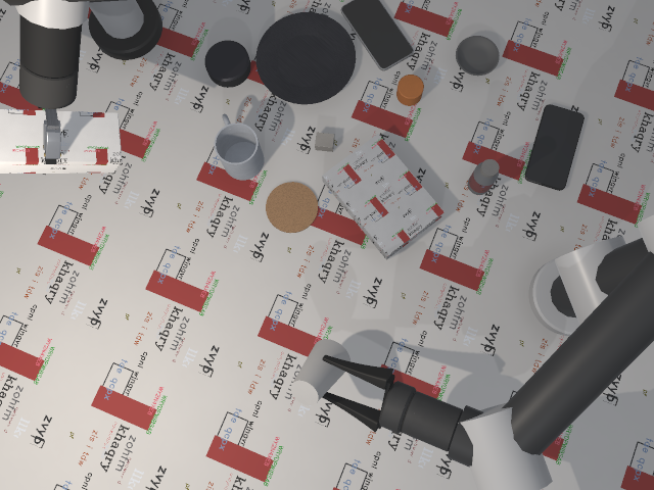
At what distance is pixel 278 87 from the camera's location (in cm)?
129.5

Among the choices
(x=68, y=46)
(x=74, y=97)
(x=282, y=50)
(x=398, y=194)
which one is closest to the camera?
(x=68, y=46)

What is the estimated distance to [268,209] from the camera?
125.5 cm

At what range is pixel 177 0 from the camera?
1.35 metres

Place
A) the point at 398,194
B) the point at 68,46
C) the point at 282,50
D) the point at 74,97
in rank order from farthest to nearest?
1. the point at 282,50
2. the point at 398,194
3. the point at 74,97
4. the point at 68,46

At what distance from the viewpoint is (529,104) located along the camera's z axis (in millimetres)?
1287

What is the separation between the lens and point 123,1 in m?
1.21

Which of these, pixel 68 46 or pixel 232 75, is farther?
pixel 232 75

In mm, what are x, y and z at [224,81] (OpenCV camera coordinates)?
(-194, -310, 1280)

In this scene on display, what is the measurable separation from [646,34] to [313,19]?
2.120 feet

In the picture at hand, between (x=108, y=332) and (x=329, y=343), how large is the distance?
1.358 ft

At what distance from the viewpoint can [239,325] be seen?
121.7cm

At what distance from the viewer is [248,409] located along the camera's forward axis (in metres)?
1.19

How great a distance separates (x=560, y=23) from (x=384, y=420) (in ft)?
2.76

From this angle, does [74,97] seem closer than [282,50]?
Yes

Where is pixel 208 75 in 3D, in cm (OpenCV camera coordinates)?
(-22.7, -32.7, 130.1)

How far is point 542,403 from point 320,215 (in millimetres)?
522

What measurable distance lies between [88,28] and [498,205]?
87.3cm

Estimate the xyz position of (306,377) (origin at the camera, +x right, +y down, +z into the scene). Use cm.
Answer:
(-3.2, 20.5, 104.6)

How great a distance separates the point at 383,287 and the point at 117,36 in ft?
2.28

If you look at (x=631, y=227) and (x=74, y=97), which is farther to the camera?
(x=631, y=227)

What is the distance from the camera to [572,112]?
127.3 cm

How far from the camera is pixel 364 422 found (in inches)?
42.34
